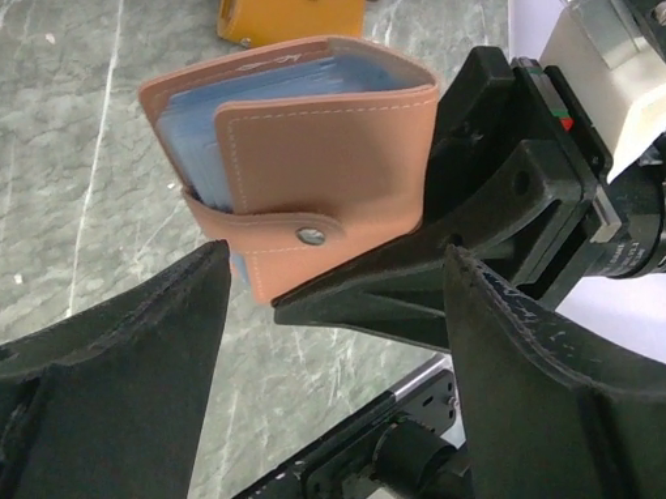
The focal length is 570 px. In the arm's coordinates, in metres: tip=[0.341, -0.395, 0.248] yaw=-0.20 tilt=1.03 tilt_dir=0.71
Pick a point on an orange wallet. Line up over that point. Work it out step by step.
Orange wallet: pixel (324, 153)
Spot straight below the gripper: (53, 176)
Offset right in the image ≈ 0.008 m
Offset up in the image ≈ 0.025 m
Image right, in the arm's axes = (cos(yaw), sin(yaw)) = (cos(-0.20), sin(-0.20)) = (0.980, -0.199)
Image up, in the arm's axes = (-sin(yaw), cos(yaw)) = (0.199, 0.980)
Move = offset right · image right + offset up · image up = 0.008 · (0.980, -0.199) + 0.025 · (0.199, 0.980) = (0.013, 0.023) m
Target = tip + move = (0.341, -0.395) + (0.013, 0.023) = (0.354, -0.372) m
Length of the move = √(0.013² + 0.023²) = 0.026 m
Lined up before moving (within 0.02 m)? 0.026 ≥ 0.02, so no
